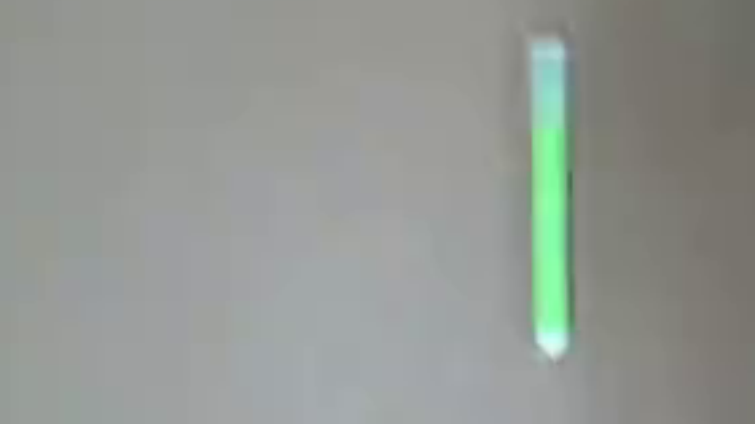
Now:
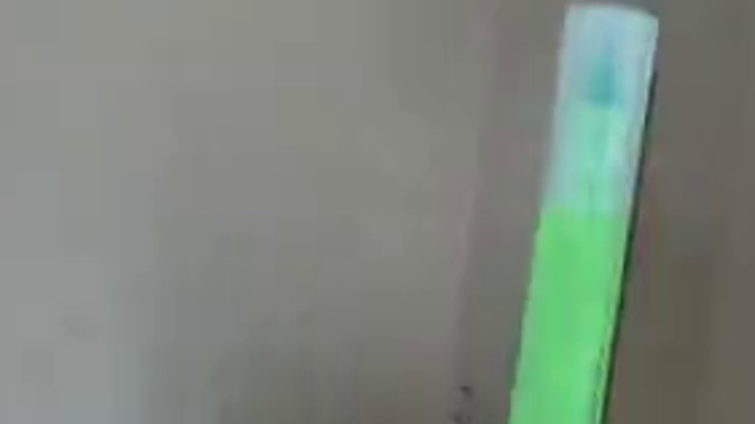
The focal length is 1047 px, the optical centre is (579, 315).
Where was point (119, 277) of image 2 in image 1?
[379, 200]
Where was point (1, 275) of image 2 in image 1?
[334, 205]
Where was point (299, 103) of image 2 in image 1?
[438, 122]
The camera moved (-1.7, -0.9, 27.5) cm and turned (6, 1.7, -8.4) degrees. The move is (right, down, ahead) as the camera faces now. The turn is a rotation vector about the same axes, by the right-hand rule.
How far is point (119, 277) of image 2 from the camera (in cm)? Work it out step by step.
Match in image 1: (379, 200)
Lens distortion: small
With the camera's turn undone = (379, 200) rotated by (-6, -1.7, 8.4) degrees = (359, 279)
Parallax in x = 359 − 119 = 240 px
Pixels from centre = 359 − 579 = -220 px
Depth = (focal length × move right − pixels from centre × move ahead) / parallax = (1047 × (-1.7) − (-220) × 27.5) / 240 = (-1779.9 − (-6050)) / 240 = 4270.1 / 240 = 17.8 cm
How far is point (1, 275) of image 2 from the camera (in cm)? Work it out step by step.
Match in image 1: (334, 205)
Lens distortion: small
With the camera's turn undone = (334, 205) rotated by (-6, -1.7, 8.4) degrees = (314, 277)
Parallax in x = 314 − 1 = 313 px
Pixels from centre = 314 − 579 = -265 px
Depth = (focal length × move right − pixels from centre × move ahead) / parallax = (1047 × (-1.7) − (-265) × 27.5) / 313 = (-1779.9 − (-7287.5)) / 313 = 5507.6 / 313 = 17.6 cm
